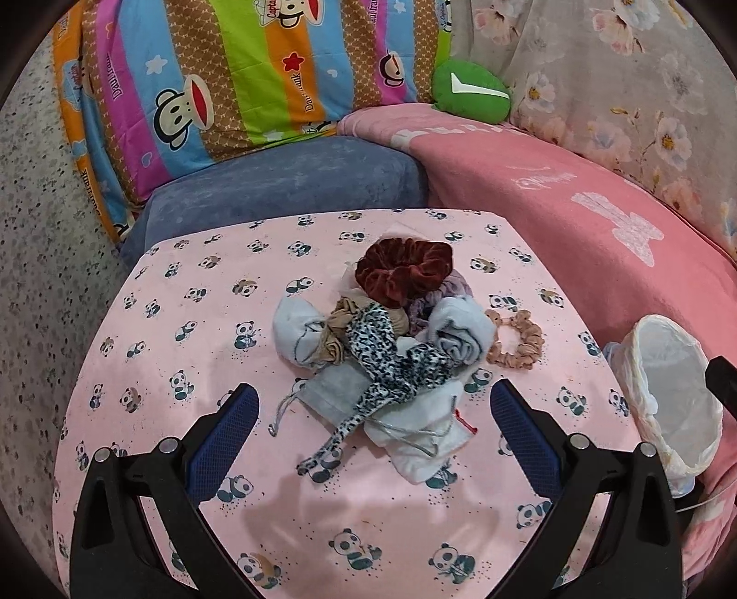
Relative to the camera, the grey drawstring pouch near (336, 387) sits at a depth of 0.20 m.
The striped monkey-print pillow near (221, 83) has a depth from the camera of 0.53 m.
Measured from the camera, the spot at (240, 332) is 0.27 m away.
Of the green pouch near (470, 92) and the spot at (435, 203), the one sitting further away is the green pouch near (470, 92).
